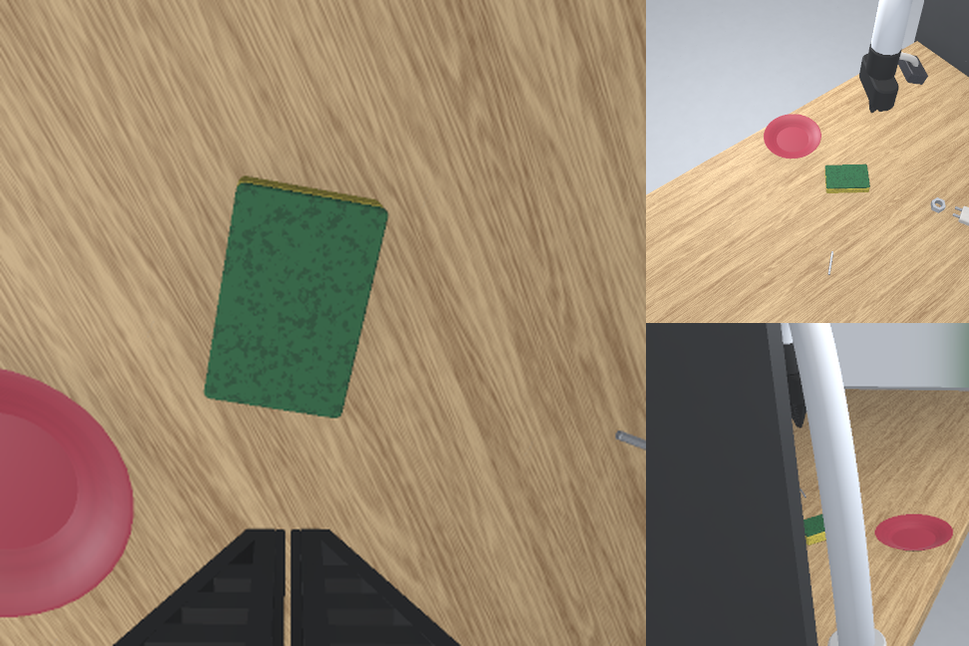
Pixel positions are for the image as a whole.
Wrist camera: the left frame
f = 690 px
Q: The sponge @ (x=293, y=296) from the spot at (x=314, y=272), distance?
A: 17 mm or so.
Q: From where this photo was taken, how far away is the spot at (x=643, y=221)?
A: It's about 372 mm away.
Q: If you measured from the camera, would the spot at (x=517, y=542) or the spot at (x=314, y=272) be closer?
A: It looks like the spot at (x=314, y=272) is nearer.
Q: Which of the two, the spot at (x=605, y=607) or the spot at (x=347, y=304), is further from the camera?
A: My answer is the spot at (x=605, y=607).
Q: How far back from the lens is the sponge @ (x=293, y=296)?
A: Around 343 mm.
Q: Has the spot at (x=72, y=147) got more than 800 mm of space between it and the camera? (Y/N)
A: N
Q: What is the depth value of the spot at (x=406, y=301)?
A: Roughly 377 mm from the viewpoint.
